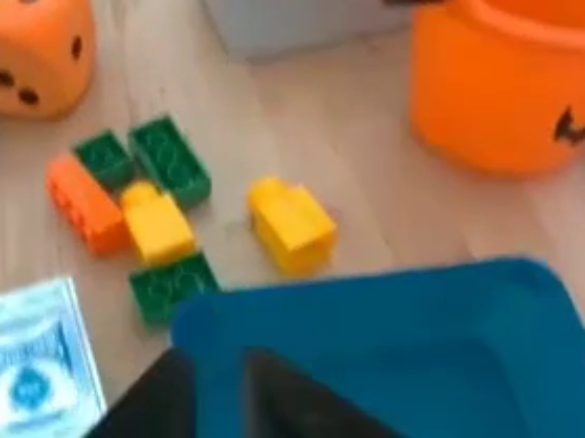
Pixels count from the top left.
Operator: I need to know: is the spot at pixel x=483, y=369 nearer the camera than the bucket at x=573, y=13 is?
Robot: yes
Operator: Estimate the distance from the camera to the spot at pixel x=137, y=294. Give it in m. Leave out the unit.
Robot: 0.372
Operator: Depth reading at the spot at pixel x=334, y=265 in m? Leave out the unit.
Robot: 0.419
